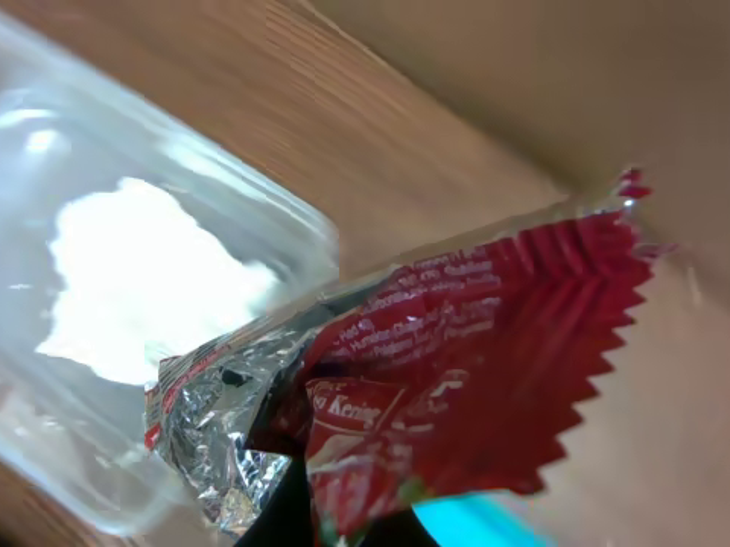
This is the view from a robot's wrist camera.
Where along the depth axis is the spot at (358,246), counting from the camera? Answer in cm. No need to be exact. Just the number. 36
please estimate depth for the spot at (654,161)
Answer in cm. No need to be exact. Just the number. 33
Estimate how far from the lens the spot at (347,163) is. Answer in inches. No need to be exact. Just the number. 15
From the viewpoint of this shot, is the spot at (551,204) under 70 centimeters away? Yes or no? Yes
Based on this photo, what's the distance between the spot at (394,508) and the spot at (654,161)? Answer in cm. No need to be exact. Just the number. 35
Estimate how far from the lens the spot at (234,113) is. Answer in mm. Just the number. 386
